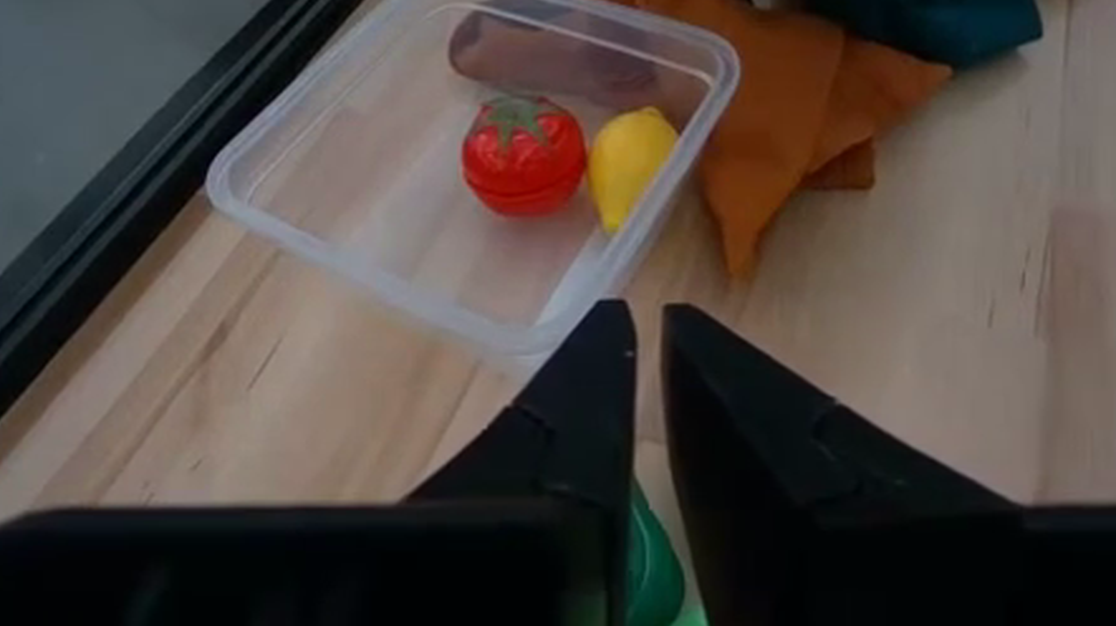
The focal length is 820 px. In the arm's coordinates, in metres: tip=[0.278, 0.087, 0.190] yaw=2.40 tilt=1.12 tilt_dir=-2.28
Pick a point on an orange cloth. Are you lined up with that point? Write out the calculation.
Orange cloth: pixel (829, 87)
Spot straight below the gripper: below the picture
Offset right in the picture ≈ 0.089 m
Offset up in the picture ≈ 0.217 m
Picture right, in the arm's axes = (cos(yaw), sin(yaw)) = (cos(2.40), sin(2.40)) = (-0.737, 0.675)
Picture up, in the arm's axes = (-sin(yaw), cos(yaw)) = (-0.675, -0.737)
Move = offset right · picture right + offset up · picture up = 0.089 · (-0.737, 0.675) + 0.217 · (-0.675, -0.737) = (-0.212, -0.100) m
Target = tip + move = (0.278, 0.087) + (-0.212, -0.100) = (0.066, -0.013) m
Distance to move = √((-0.212)² + (-0.100)²) = 0.234 m
Lined up (within 0.02 m)? 0.234 ≥ 0.02, so no
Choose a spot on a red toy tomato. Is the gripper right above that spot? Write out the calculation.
Red toy tomato: pixel (526, 142)
Spot straight below the gripper: below the picture
Offset right in the picture ≈ -0.040 m
Offset up in the picture ≈ 0.194 m
Picture right, in the arm's axes = (cos(yaw), sin(yaw)) = (cos(2.40), sin(2.40)) = (-0.737, 0.675)
Picture up, in the arm's axes = (-sin(yaw), cos(yaw)) = (-0.675, -0.737)
Move = offset right · picture right + offset up · picture up = -0.040 · (-0.737, 0.675) + 0.194 · (-0.675, -0.737) = (-0.101, -0.170) m
Target = tip + move = (0.278, 0.087) + (-0.101, -0.170) = (0.177, -0.083) m
Distance to move = √((-0.101)² + (-0.170)²) = 0.198 m
Lined up (within 0.02 m)? 0.198 ≥ 0.02, so no
